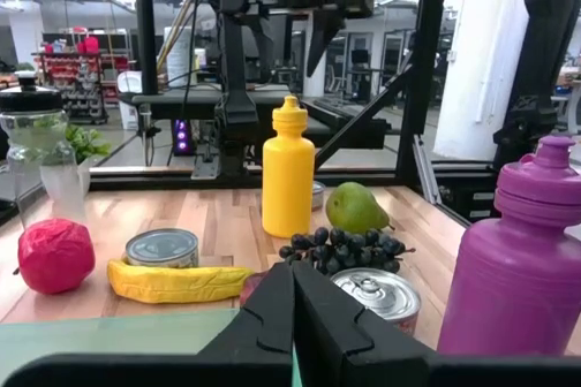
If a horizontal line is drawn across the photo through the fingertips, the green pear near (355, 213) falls above it.
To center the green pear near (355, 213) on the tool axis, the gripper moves 12.5cm right and 12.7cm down.
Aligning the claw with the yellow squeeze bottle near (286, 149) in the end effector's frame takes 2.6cm right and 3.6cm down.
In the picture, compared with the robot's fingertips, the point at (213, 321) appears lower.
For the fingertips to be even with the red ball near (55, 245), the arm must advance 24.8cm.
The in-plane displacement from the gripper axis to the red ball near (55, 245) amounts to 21.9cm left and 10.8cm down.
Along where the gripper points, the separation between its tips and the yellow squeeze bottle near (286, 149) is 39.6cm.
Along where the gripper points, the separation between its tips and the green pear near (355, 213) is 39.6cm.
